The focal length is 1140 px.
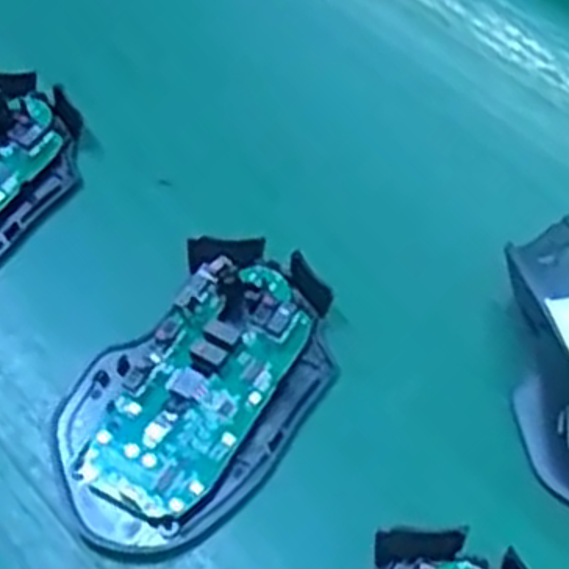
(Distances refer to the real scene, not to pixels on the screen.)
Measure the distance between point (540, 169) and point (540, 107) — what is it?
0.034 metres

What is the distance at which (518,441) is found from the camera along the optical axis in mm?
382

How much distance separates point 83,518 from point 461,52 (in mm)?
249

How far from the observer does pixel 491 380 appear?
1.299 ft

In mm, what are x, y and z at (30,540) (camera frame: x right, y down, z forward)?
(-82, 82, 377)

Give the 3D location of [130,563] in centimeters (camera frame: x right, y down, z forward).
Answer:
(-4.9, 8.8, 37.1)

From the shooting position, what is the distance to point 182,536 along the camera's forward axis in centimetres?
37.3

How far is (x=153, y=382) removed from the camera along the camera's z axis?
39.4cm

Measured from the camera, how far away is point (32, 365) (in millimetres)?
412

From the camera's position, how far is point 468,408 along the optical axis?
1.279 ft

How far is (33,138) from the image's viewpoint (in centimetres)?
45.9

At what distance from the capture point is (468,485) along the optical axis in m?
0.373

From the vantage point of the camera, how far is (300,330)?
1.332 ft

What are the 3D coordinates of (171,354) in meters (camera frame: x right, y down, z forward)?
(-0.039, 0.024, 0.399)

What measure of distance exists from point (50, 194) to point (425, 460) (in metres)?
0.183

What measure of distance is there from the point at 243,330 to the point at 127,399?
0.046m

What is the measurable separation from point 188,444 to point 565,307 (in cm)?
13.1
